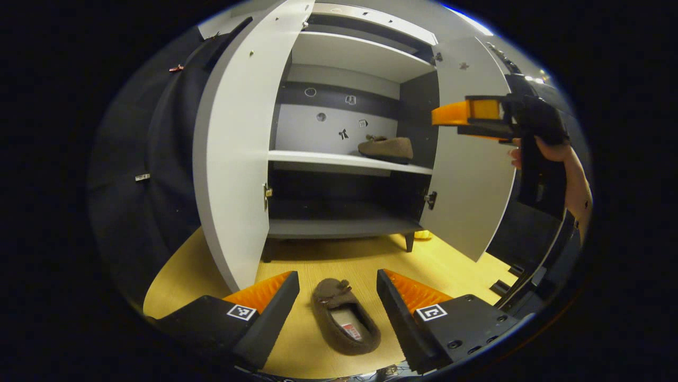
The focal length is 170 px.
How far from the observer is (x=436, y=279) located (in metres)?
0.391

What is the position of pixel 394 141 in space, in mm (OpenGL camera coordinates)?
(162, 170, -446)

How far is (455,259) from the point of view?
1.602 ft

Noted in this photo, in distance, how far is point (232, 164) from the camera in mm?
163

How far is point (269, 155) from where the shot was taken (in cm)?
34.3

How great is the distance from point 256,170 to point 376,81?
66.5 cm

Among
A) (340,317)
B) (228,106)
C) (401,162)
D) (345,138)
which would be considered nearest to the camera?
(228,106)

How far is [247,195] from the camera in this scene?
0.748 ft

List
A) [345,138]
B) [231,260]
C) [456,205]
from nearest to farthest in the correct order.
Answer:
[231,260] < [456,205] < [345,138]

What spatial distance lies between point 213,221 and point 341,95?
2.176ft

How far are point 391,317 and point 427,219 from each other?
45.0 centimetres

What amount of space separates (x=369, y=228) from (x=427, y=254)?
0.945 ft

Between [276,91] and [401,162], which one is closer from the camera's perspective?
[276,91]

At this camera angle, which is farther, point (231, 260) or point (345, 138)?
point (345, 138)

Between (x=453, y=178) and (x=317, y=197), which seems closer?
(x=453, y=178)

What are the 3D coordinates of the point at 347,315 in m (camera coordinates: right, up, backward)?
(0.019, -0.278, -0.255)

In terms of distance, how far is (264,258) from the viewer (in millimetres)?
427

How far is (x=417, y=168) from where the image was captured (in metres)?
0.440

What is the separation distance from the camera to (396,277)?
0.120m

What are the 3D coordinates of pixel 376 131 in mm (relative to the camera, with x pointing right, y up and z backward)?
(160, 293, -655)

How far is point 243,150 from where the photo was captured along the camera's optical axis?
0.191m

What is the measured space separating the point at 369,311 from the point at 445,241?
29.0 cm

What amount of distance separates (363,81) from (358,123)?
22.7 cm
